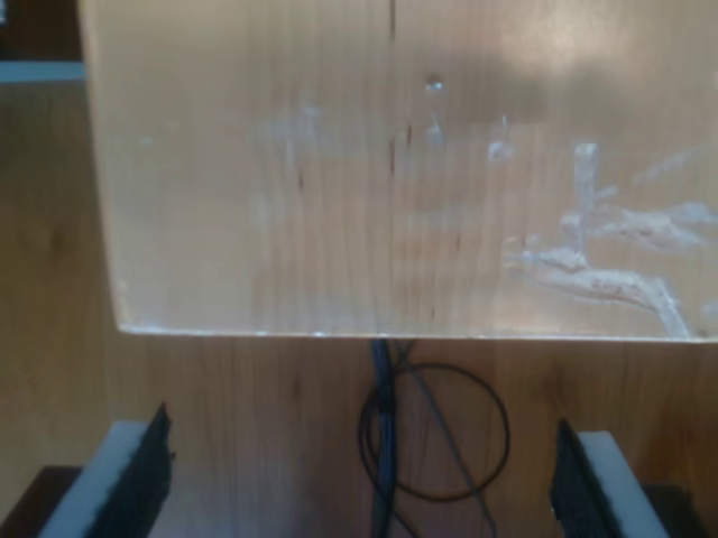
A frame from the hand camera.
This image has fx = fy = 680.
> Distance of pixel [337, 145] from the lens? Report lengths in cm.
20 centimeters.
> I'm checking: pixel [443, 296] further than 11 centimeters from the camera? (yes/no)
Yes.
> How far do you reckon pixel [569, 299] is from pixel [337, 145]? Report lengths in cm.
8 centimeters.
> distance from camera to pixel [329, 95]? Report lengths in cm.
19 centimeters.
